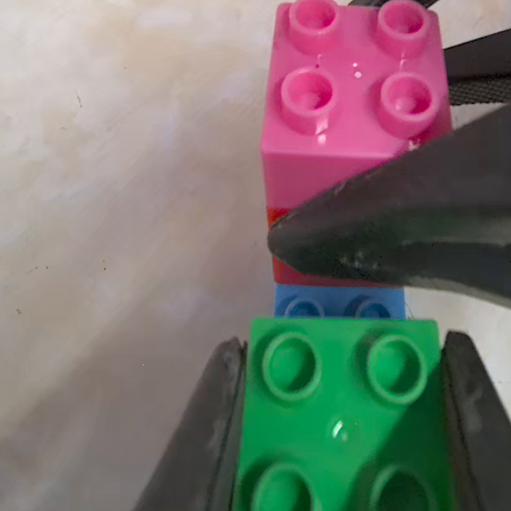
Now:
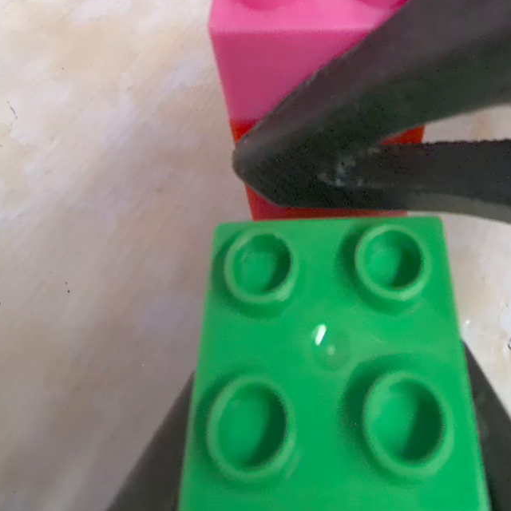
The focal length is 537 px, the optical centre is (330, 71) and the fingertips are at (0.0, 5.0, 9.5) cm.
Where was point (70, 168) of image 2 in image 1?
[120, 159]
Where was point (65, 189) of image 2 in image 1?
[114, 177]
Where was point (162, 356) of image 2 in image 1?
[175, 341]
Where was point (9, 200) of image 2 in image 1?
[67, 178]
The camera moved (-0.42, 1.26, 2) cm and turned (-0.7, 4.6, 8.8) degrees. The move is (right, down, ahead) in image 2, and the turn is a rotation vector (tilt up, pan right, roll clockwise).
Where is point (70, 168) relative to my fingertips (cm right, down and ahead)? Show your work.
Same point in image 1: (120, 159)
Lens distortion: small
Without the rotation = (120, 159) rotated by (0.7, -4.6, -8.8) degrees = (86, 191)
Parallax in y = 191 - 168 = 23 px
Pixels from centre = 191 - 71 = 120 px
Depth = (focal length * move down - pixels from centre * move ahead) / parallax = (537 * 1.26 - 120 * 2) / 23 = (676.62 - 240) / 23 = 436.62 / 23 = 19.0 cm
Right of the camera ≈ -9.2 cm
Down from the camera ≈ 3.2 cm
From the fingertips = (right, down, depth) - fingertips = (-9.2, 3.2, 19.0) - (0.0, 5.0, 9.5) = (-9.2, -1.8, 9.5) cm
Between the fingers? no
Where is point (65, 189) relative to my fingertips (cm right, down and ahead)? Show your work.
Same point in image 1: (114, 177)
Lens distortion: small
Without the rotation = (114, 177) rotated by (0.7, -4.6, -8.8) degrees = (82, 210)
Parallax in y = 210 - 189 = 21 px
Pixels from centre = 210 - 71 = 139 px
Depth = (focal length * move down - pixels from centre * move ahead) / parallax = (537 * 1.26 - 139 * 2) / 21 = (676.62 - 278) / 21 = 398.62 / 21 = 19.0 cm
Right of the camera ≈ -9.4 cm
Down from the camera ≈ 3.9 cm
From the fingertips = (right, down, depth) - fingertips = (-9.4, 3.9, 19.0) - (0.0, 5.0, 9.5) = (-9.4, -1.1, 9.5) cm
Between the fingers? no
